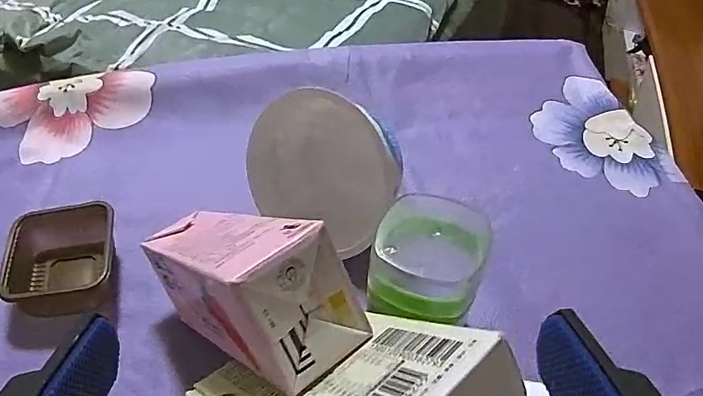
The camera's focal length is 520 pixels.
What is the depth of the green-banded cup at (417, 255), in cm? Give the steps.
Actual size ≈ 4.8 cm
Endpoints: (372, 247), (485, 269)
Size in the image = √((485 - 372)² + (269 - 247)²) = 115 px
Depth = focal length · actual size / size in the image = 520 · 4.8 / 115 = 21.7 cm
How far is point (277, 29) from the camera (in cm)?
91.9
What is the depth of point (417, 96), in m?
0.412
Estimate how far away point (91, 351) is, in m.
0.096
